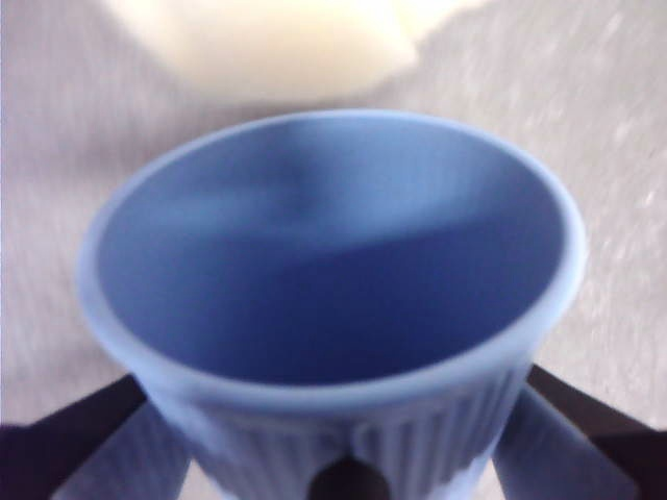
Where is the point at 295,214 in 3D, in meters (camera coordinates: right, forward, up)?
(-0.012, 0.118, 0.009)

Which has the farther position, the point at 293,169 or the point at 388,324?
the point at 388,324

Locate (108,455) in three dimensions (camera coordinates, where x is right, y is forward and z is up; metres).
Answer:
(-0.035, 0.070, -0.031)

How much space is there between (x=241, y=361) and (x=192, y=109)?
0.08m

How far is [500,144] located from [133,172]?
112mm

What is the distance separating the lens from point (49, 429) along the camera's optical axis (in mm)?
70

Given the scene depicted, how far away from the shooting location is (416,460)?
0.211ft

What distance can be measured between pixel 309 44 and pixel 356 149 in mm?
80

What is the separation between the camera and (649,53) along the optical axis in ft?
1.03

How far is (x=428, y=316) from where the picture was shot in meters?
0.12

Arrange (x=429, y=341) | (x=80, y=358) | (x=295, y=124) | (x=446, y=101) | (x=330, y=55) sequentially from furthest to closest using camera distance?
(x=446, y=101), (x=330, y=55), (x=80, y=358), (x=429, y=341), (x=295, y=124)

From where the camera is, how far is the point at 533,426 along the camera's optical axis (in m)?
0.08

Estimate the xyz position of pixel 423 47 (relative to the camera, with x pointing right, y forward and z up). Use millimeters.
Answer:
(35, 201, 86)

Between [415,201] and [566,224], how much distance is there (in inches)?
1.75

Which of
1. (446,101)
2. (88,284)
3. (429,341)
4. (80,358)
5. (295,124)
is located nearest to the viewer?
(88,284)

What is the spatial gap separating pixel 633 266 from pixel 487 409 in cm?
40.7

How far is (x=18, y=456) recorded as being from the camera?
62mm

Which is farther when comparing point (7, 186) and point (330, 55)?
point (330, 55)

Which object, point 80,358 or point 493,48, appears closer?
point 80,358

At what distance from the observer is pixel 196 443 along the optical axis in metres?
0.07

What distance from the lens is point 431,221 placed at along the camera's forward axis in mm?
112

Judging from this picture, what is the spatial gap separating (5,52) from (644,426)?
0.532 ft

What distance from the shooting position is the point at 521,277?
8.4cm
